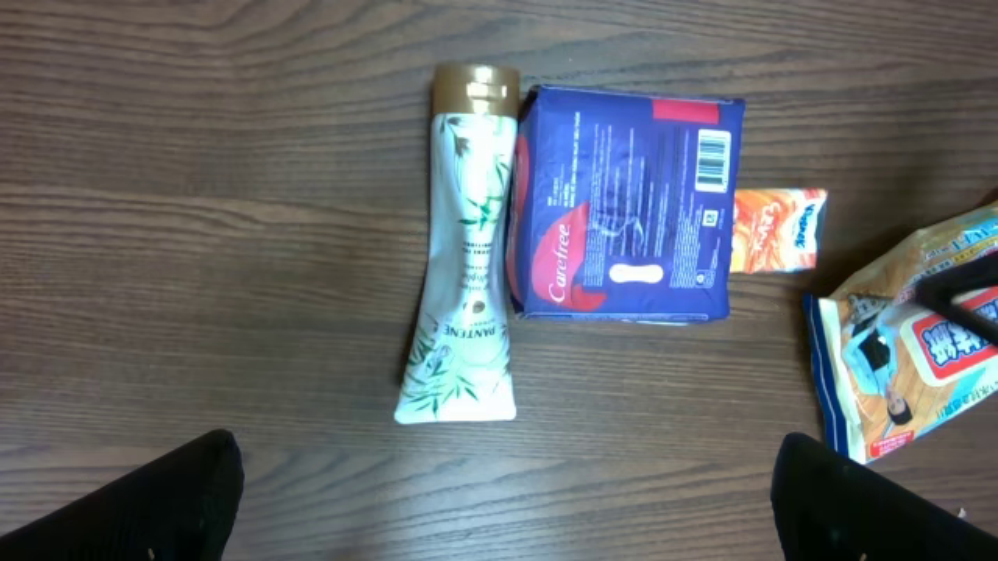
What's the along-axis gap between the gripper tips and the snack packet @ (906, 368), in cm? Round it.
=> I'd say 20 cm.
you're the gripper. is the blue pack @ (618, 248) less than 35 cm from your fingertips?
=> yes
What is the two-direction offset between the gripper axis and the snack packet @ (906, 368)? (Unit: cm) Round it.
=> It's 27 cm to the right and 12 cm down in the gripper's frame.
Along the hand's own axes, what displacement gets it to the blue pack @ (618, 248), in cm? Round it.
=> The TCP reaches the blue pack @ (618, 248) after a tool-frame translation of 6 cm to the right, 3 cm down and 18 cm forward.
